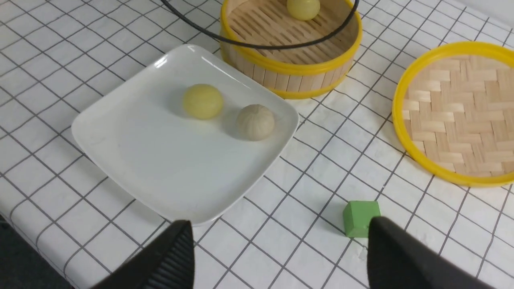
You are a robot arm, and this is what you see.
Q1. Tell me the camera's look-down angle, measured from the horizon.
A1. 56°.

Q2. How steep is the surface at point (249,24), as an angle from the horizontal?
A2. 3°.

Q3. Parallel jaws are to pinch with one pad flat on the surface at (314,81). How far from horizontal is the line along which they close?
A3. 2°.

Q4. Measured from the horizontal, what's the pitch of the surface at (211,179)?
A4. 0°.

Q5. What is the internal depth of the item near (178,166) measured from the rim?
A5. 15 mm.

